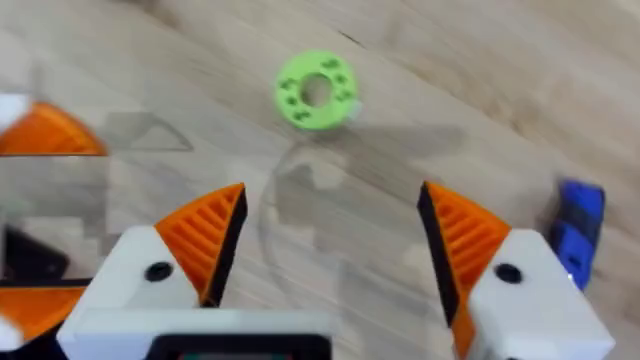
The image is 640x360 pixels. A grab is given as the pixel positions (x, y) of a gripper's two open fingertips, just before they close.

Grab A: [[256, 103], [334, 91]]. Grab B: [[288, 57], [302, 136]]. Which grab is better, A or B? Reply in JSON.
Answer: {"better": "B", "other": "finger_hits_object"}

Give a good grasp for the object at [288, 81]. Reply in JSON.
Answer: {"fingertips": [[269, 96], [314, 93]]}

